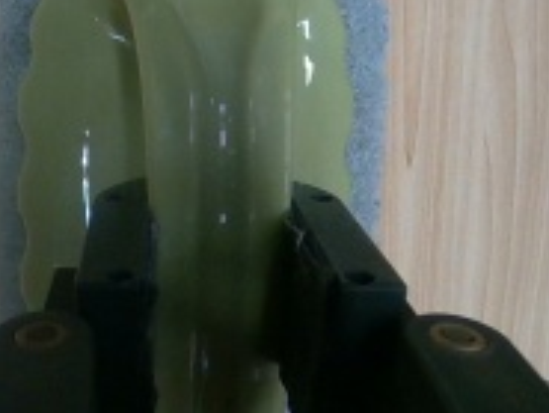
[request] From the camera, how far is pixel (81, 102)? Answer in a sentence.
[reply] The range from the camera to pixel (81, 102) is 4 inches.
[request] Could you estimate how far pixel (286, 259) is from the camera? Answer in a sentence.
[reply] Seen from the camera, pixel (286, 259) lies at a depth of 4 inches.
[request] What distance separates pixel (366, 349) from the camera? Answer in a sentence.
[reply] Pixel (366, 349) appears at a camera distance of 3 inches.
